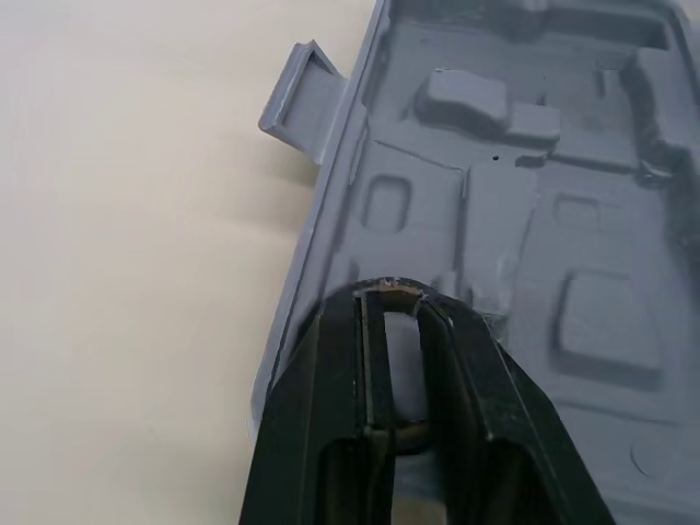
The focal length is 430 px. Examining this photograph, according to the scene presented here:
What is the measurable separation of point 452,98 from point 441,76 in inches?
0.41

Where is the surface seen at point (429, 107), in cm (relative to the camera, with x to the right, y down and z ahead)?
(2.7, -5.4, 14.7)

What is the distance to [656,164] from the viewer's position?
141 mm

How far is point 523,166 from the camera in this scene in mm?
148

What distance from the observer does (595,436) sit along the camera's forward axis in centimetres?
10.6

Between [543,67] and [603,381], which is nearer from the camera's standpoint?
[603,381]

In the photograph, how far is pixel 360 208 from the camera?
135 mm

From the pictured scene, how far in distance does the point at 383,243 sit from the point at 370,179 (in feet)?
0.083

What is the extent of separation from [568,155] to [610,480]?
10.1 centimetres

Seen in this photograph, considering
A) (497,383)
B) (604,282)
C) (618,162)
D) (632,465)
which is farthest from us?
(618,162)

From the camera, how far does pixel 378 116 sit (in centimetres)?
15.6

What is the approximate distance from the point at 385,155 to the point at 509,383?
9.8 centimetres

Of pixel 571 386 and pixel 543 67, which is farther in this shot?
pixel 543 67

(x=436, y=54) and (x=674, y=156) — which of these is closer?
(x=674, y=156)

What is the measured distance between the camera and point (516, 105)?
0.148m

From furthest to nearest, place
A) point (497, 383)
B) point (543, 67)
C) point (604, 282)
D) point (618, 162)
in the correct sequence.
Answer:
1. point (543, 67)
2. point (618, 162)
3. point (604, 282)
4. point (497, 383)

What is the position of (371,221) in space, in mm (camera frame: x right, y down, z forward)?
(6, -14, 134)

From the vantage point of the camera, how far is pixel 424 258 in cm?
12.5

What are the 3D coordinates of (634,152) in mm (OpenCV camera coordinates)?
(97, -39, 146)

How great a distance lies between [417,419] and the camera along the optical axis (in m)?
0.087

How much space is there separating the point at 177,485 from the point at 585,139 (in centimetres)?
16.7

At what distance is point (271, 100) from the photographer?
0.401 feet
